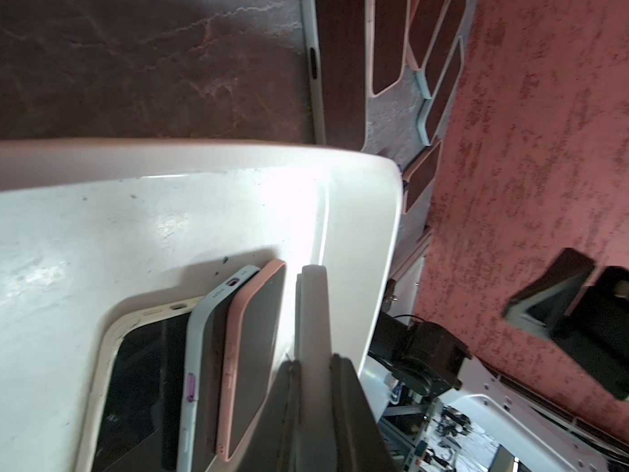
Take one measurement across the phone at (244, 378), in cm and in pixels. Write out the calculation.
Real size ≈ 14.8 cm
Edge pixels: (234, 452), (260, 271)
Apparent size = √((260 − 234)² + (452 − 271)²) = 183 px
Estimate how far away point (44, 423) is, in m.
0.153
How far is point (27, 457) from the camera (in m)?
0.152
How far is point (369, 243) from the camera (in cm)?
25.6
